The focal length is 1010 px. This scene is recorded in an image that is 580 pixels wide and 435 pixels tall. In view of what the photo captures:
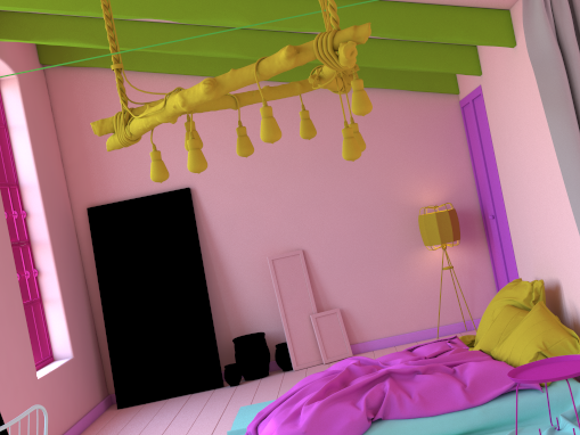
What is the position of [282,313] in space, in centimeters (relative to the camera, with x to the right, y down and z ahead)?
(-8, 106, 1119)

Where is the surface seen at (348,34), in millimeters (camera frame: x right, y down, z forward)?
(263, -827, 4547)

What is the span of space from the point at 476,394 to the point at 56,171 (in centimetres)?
598

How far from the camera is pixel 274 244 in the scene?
11.4 m

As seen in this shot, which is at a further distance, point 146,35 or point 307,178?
point 307,178

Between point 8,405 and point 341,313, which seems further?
point 341,313

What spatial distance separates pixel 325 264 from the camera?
37.4ft

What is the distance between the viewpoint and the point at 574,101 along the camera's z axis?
5.41 meters

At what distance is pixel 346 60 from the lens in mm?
4543

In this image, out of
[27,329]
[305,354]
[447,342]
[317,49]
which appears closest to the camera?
[317,49]

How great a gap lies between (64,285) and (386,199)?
357 centimetres

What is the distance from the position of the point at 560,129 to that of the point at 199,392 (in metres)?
6.59

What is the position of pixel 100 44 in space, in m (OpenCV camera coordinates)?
(-1.75, -1.61, 9.59)

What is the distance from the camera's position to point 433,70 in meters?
9.46

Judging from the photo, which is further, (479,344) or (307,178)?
(307,178)

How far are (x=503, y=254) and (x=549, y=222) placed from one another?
8.96 ft

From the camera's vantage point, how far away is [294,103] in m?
11.4

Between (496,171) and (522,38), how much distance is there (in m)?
2.52

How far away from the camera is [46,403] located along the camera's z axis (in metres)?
9.35

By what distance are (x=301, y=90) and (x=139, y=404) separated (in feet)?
20.0

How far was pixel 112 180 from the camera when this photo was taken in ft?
37.7

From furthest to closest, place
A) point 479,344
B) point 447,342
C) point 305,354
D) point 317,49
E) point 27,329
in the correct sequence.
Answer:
point 305,354 → point 27,329 → point 447,342 → point 479,344 → point 317,49

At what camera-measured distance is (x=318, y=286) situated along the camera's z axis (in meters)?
11.4
